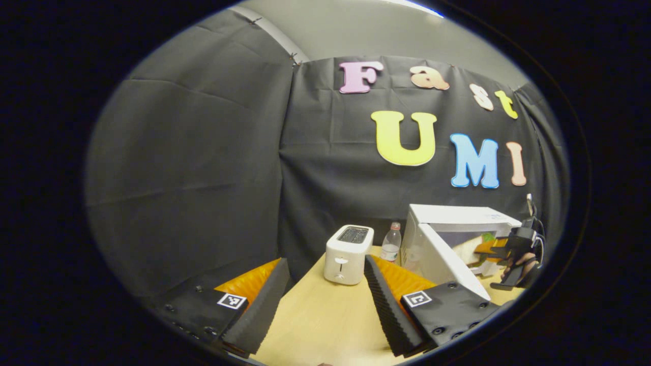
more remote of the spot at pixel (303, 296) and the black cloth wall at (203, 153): The black cloth wall at (203, 153)
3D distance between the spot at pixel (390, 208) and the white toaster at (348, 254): 41.3cm
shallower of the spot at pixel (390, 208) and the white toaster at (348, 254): The white toaster at (348, 254)
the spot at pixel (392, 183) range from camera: 74.4cm
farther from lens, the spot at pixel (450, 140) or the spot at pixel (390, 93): The spot at pixel (390, 93)
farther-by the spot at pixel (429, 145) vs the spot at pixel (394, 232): 17.8cm
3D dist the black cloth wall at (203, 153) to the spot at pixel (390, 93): 98.8cm
